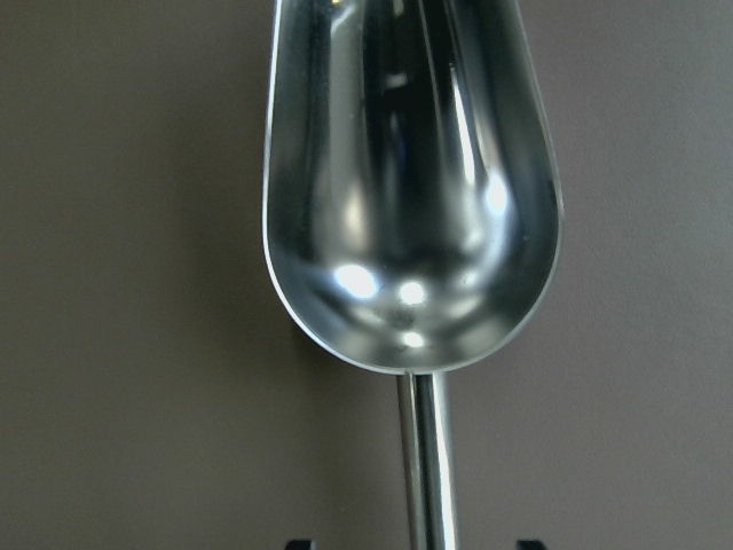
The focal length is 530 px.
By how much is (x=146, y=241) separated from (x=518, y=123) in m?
0.155

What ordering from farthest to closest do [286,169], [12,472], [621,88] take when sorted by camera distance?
[12,472]
[621,88]
[286,169]

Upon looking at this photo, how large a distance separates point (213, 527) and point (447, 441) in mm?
107

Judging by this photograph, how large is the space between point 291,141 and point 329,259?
0.136 ft

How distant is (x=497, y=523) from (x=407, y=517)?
0.121 feet

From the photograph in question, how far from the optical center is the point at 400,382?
0.208 meters

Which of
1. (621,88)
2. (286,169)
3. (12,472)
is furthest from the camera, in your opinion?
(12,472)

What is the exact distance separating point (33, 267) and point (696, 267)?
0.272 m

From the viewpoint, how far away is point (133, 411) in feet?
0.740

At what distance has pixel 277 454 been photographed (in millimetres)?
222

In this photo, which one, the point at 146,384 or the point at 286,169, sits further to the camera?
the point at 146,384

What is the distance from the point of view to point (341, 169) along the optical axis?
0.579 feet

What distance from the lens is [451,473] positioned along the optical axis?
0.208 meters

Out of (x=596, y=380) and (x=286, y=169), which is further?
(x=596, y=380)

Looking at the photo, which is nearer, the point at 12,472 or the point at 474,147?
the point at 474,147

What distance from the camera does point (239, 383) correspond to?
221 millimetres

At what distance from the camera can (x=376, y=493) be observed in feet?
0.719

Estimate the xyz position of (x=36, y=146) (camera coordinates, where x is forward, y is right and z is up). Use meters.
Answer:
(0.223, -0.140, 0.054)

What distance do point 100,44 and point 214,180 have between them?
74mm

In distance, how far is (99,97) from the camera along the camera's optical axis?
0.220 metres

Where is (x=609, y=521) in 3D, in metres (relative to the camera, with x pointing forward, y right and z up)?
(0.213, 0.098, -0.100)

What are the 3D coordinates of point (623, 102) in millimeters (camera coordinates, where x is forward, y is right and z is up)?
(205, 99, 66)

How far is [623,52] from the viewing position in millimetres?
205
